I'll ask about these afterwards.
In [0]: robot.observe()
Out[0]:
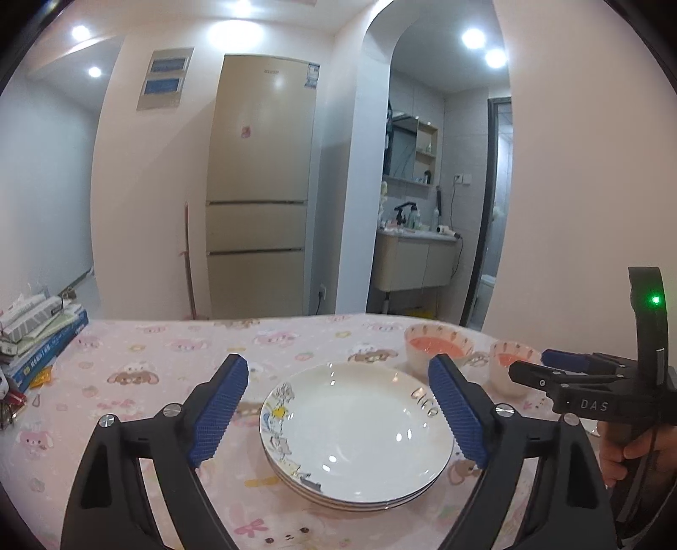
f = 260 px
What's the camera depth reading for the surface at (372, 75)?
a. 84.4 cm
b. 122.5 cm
b.

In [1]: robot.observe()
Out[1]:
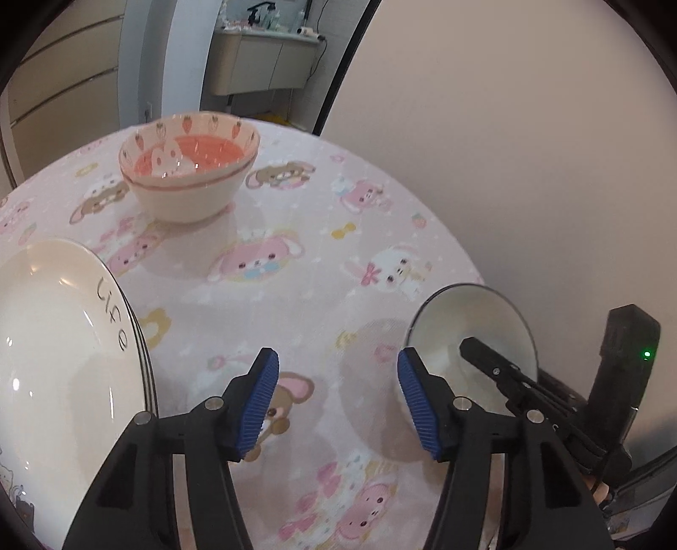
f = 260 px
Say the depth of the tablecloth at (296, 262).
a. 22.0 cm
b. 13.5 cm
a.

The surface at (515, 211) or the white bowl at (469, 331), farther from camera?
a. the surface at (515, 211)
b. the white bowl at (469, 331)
a.

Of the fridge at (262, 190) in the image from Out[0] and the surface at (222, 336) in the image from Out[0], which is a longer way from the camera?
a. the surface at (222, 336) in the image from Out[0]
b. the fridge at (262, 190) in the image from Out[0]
b.

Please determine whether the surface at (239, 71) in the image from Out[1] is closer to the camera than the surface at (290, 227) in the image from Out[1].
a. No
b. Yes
a.

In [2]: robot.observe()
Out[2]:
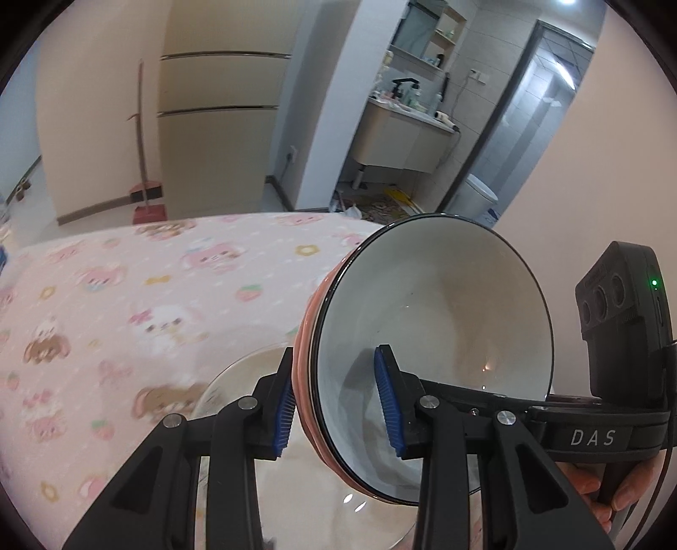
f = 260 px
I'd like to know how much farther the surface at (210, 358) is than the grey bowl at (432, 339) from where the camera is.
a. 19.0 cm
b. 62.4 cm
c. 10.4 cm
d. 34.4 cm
c.

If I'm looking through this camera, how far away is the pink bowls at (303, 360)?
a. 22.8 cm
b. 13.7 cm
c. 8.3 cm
c.

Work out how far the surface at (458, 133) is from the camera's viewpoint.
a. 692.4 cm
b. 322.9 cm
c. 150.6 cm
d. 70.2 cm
c.

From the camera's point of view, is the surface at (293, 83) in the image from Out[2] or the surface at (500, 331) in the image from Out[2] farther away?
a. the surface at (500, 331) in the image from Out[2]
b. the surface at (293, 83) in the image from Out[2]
b.

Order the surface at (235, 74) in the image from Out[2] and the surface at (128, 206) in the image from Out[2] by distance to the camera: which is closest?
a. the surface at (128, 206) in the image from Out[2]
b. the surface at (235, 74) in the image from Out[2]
b.

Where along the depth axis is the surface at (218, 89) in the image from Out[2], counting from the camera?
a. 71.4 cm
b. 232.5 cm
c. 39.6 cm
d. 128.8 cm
a.

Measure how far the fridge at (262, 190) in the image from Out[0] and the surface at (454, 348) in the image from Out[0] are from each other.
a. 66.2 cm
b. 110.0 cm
b.

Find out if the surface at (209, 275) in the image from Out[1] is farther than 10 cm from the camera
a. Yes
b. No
a.

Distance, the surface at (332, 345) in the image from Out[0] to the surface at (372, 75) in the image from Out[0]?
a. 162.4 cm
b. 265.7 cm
a.

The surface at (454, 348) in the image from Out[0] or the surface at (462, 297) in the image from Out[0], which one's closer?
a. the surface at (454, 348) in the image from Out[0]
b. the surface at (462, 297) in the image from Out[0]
a.

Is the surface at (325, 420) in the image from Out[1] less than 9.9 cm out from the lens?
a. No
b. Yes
a.

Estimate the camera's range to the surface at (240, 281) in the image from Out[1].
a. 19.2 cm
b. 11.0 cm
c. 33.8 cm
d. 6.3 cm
a.

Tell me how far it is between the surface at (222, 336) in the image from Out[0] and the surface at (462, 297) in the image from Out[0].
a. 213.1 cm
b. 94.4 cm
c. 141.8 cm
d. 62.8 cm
a.

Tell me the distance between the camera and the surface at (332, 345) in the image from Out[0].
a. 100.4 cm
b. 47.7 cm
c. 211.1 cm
b.

